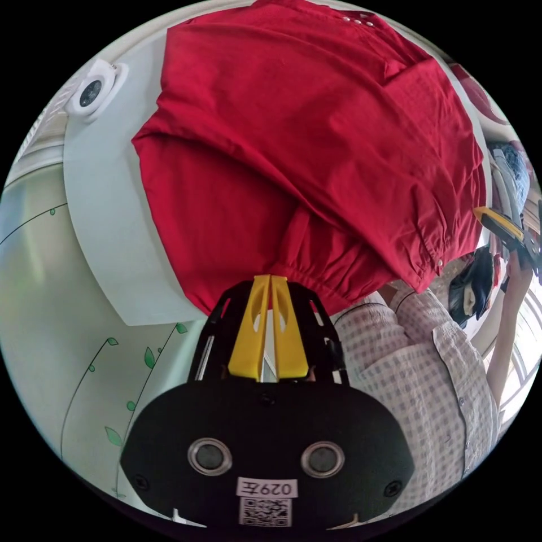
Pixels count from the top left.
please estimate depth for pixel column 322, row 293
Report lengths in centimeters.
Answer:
About 18.1 cm.
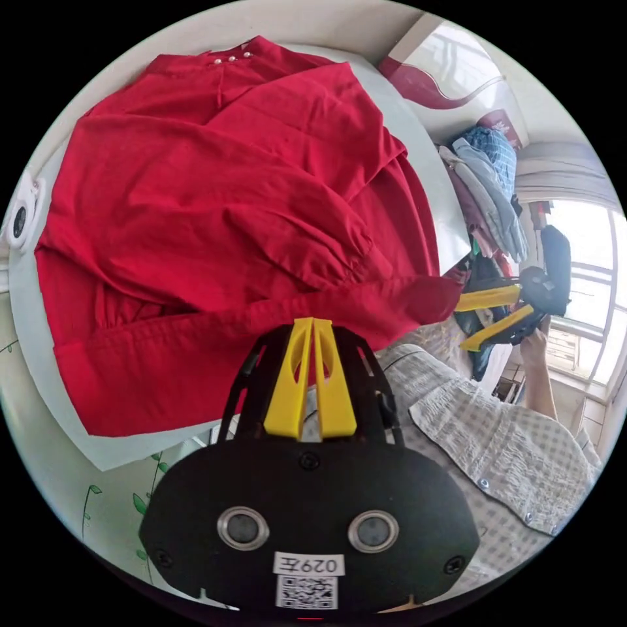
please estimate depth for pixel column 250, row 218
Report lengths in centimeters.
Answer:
About 12.8 cm.
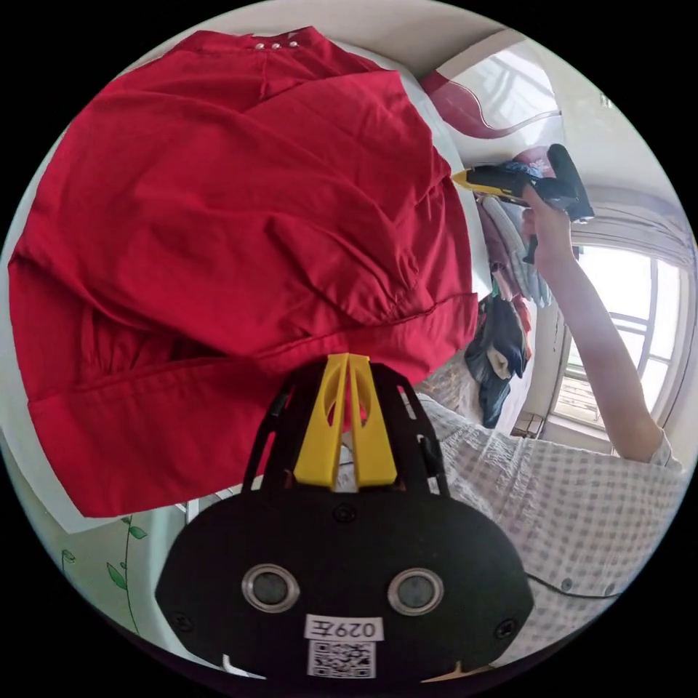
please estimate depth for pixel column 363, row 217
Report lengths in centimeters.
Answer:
About 13.5 cm.
